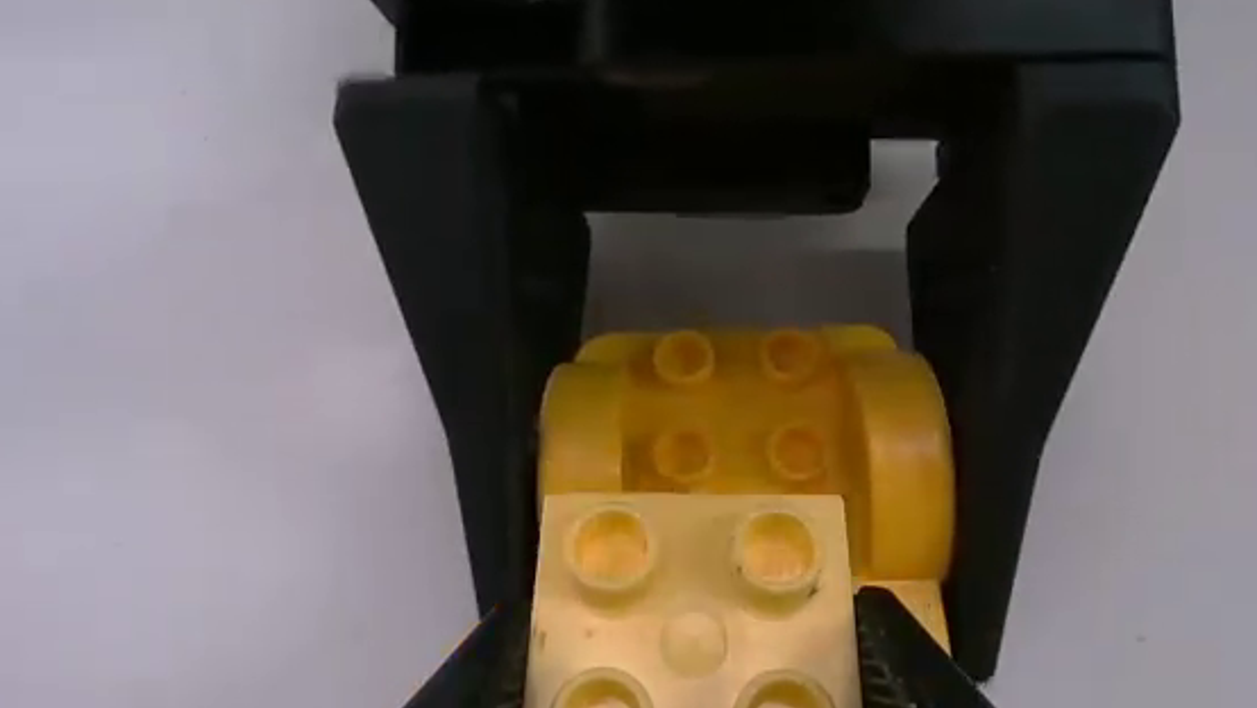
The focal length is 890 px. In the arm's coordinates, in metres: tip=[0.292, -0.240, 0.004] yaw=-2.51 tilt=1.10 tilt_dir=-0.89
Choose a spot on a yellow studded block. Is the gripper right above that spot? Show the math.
Yellow studded block: at (693, 697)
Spot straight below the gripper: (700, 643)
Offset right in the image ≈ 0.000 m
Offset up in the image ≈ -0.007 m
Image right, in the arm's axes = (cos(yaw), sin(yaw)) = (cos(-2.51), sin(-2.51)) = (-0.807, -0.590)
Image up, in the arm's axes = (-sin(yaw), cos(yaw)) = (0.590, -0.807)
Move = offset right × image right + offset up × image up = 0.000 × (-0.807, -0.590) + (-0.007) × (0.590, -0.807) = (-0.004, 0.006) m
Target = tip + move = (0.292, -0.240) + (-0.004, 0.006) = (0.288, -0.234) m
Distance to move = √((-0.004)² + 0.006²) = 0.007 m
Lined up (within 0.02 m)? 0.007 < 0.02, so yes
